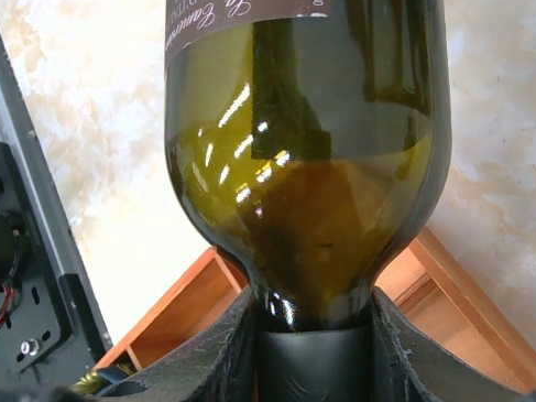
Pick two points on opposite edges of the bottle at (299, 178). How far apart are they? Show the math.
True size: about 6.5 cm
Edge pixels: (171, 178), (445, 178)
Size in pixels = 445 - 171 = 274 px
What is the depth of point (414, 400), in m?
0.065
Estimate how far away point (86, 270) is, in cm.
37.4
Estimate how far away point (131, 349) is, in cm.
27.9
